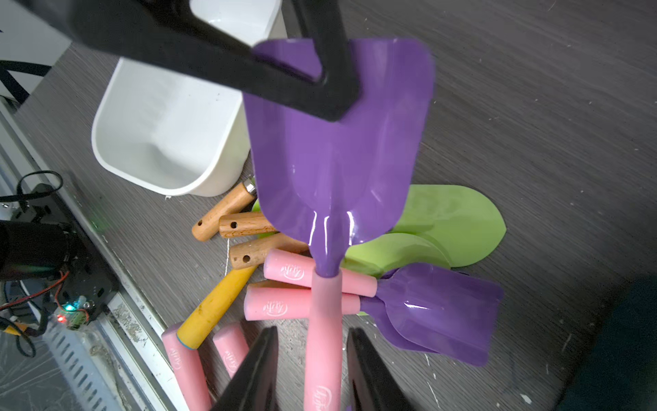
With left and right reversed by mistake, which of the purple shovel at <338, 152> or the yellow handle at <216, 306> would be picked as 'the one on the left'? -> the purple shovel
If the yellow handle at <216, 306> shifted slightly left in the frame, would the horizontal distance between the yellow handle at <216, 306> and the purple shovel at <338, 152> shrink? -> no
If a depth cutoff kept only the closer of the purple shovel at <338, 152> and the yellow handle at <216, 306>, would the purple shovel at <338, 152> be kept? -> yes
